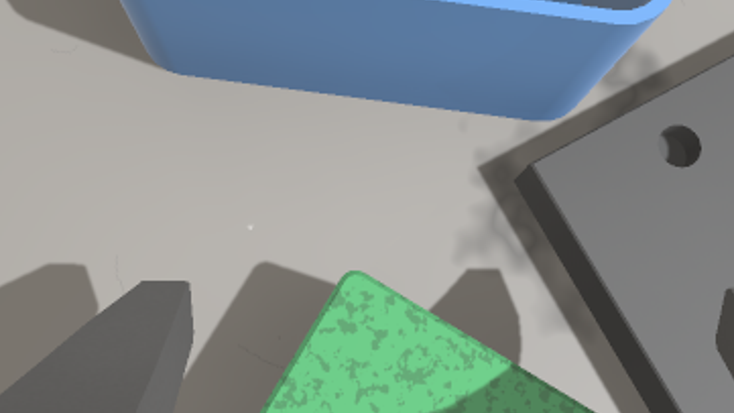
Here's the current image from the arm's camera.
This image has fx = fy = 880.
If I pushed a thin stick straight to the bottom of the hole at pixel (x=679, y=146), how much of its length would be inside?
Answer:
0.8 centimetres
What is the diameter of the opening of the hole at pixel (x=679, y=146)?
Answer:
1.0 centimetres
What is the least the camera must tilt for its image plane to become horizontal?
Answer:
11°
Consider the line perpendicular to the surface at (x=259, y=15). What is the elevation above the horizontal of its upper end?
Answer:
0°
